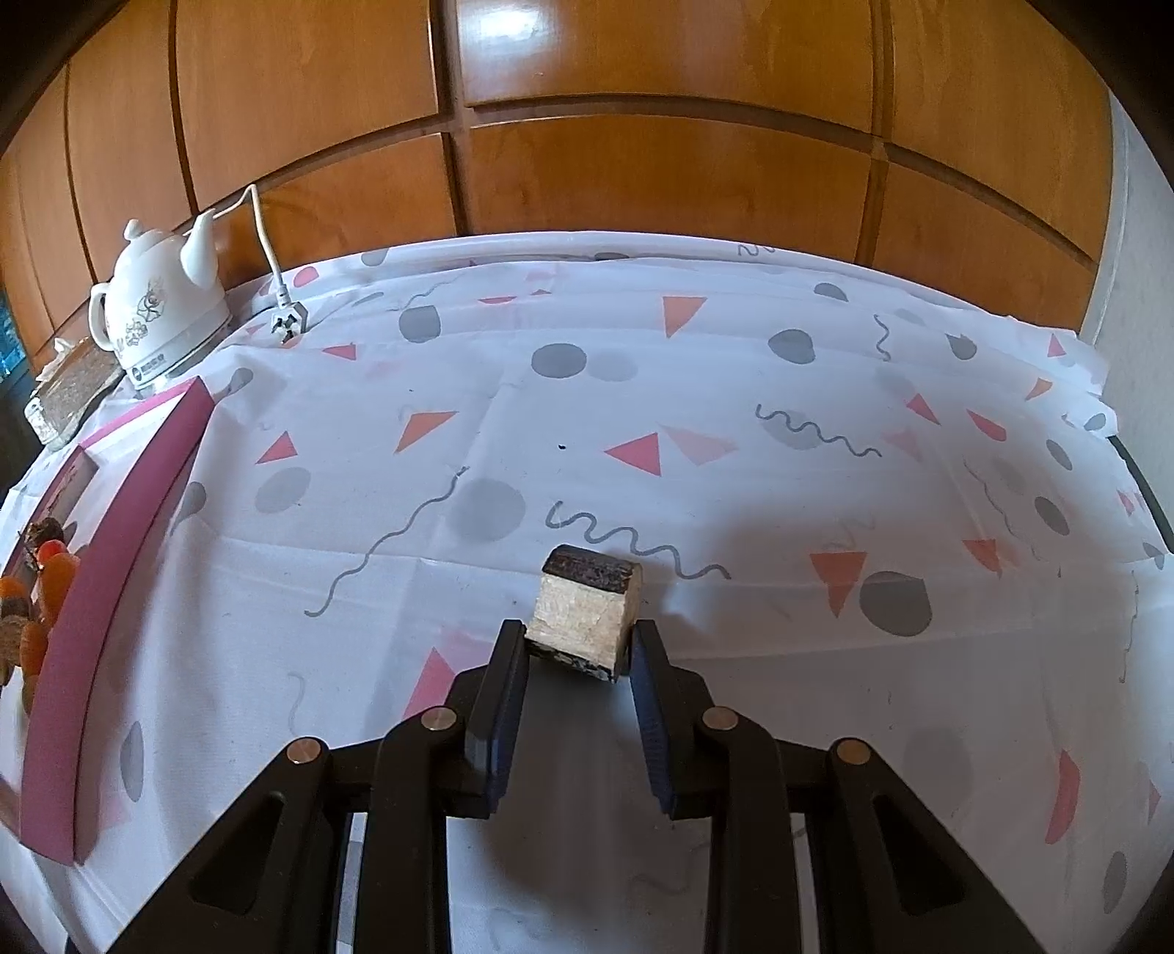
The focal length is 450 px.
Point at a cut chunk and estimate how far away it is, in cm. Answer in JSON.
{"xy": [585, 613], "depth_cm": 11.3}
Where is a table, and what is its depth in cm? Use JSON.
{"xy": [734, 412], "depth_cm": 21.0}
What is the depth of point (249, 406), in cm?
22.2
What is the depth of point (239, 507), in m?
0.17
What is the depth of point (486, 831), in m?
0.09
